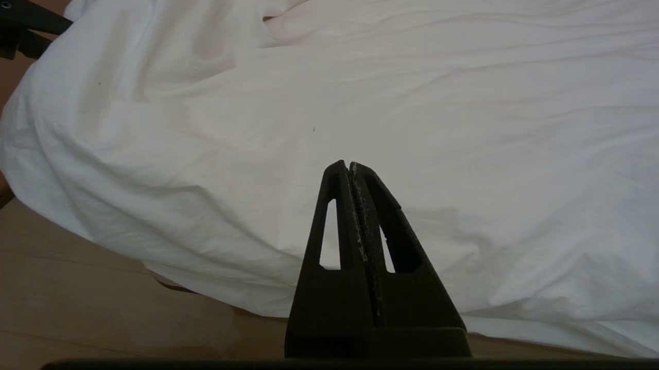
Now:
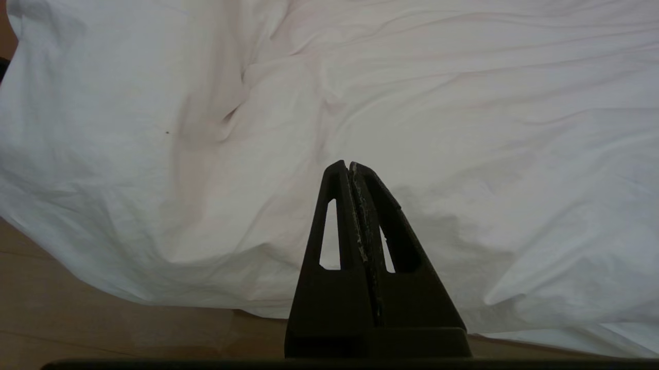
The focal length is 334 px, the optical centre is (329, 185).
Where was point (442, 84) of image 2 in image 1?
[440, 79]
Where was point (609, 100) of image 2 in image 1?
[610, 95]
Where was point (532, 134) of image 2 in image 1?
[531, 129]
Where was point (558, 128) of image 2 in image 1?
[558, 123]
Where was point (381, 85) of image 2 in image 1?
[377, 80]
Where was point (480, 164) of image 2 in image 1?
[478, 160]
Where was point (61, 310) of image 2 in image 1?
[60, 309]
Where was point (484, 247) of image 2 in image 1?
[482, 245]
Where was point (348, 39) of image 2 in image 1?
[344, 33]
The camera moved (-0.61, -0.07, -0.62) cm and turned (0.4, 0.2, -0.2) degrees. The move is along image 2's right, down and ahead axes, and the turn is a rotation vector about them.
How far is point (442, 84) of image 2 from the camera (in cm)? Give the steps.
In image 1: (440, 79)
Lens distortion: small
Without the rotation = (440, 79) rotated by (-0.4, -0.2, 0.2) degrees = (439, 82)
Parallax in x = 439 - 442 = -3 px, too small to triangulate
Estimated depth ≈ 36.7 cm
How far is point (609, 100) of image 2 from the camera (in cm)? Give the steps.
In image 1: (610, 95)
Lens distortion: small
Without the rotation = (610, 95) rotated by (-0.4, -0.2, 0.2) degrees = (608, 99)
Parallax in x = 608 - 609 = -1 px, too small to triangulate
Estimated depth ≈ 35.9 cm
